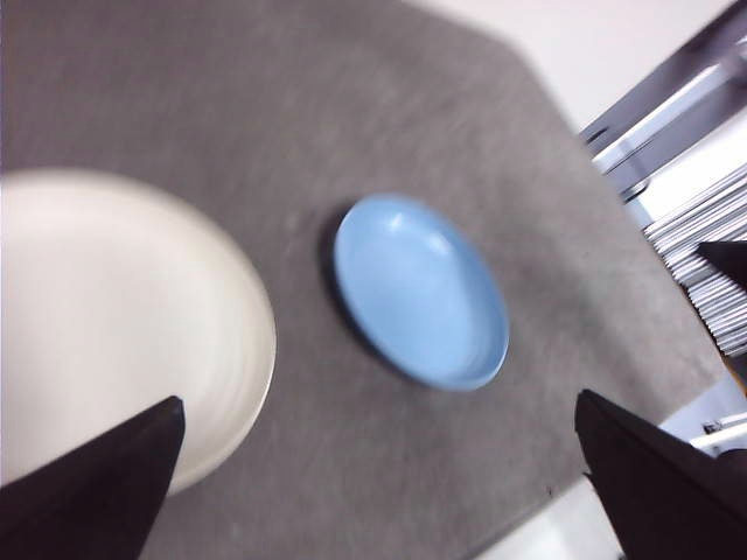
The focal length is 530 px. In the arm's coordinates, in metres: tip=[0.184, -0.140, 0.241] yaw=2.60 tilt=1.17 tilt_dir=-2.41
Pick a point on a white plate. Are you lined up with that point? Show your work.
White plate: pixel (111, 328)
Spot straight below the gripper: below the picture
Error right in the picture: about -0.054 m
Error up in the picture: about 0.131 m
Picture right, in the arm's axes = (cos(yaw), sin(yaw)) = (cos(2.60), sin(2.60)) = (-0.857, 0.516)
Picture up, in the arm's axes = (-sin(yaw), cos(yaw)) = (-0.516, -0.857)
Move = error right * picture right + error up * picture up = -0.054 * (-0.857, 0.516) + 0.131 * (-0.516, -0.857) = (-0.021, -0.140) m
Goal = tip + move = (0.184, -0.140) + (-0.021, -0.140) = (0.163, -0.280) m
Distance to move = sqrt((-0.021)^2 + (-0.140)^2) = 0.142 m
Lined up (within 0.02 m)? 0.142 >= 0.02, so no
